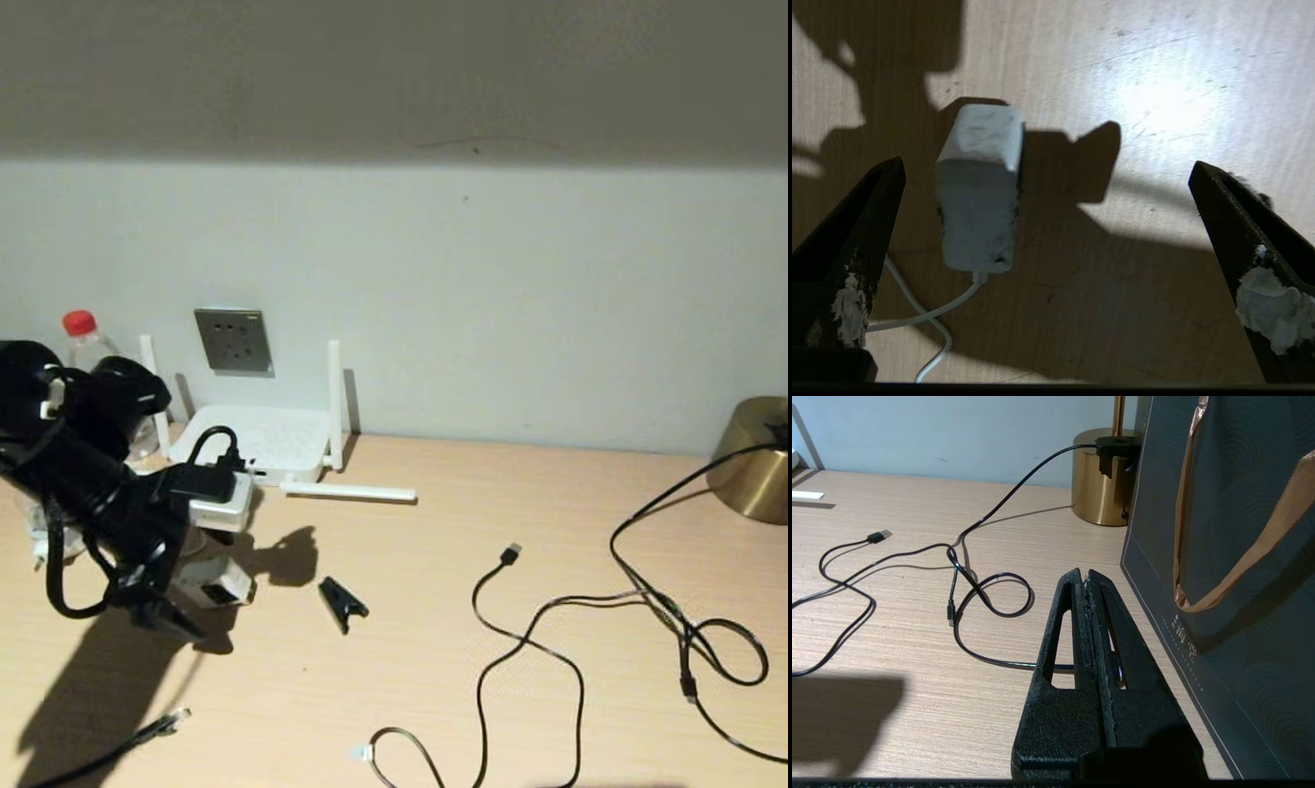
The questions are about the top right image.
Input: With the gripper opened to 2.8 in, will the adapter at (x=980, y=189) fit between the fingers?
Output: yes
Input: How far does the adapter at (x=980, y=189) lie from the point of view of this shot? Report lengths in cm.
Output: 13.5 cm
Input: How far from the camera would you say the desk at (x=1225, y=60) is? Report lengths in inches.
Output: 6.8 in
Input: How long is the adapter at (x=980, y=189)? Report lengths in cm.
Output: 7.0 cm
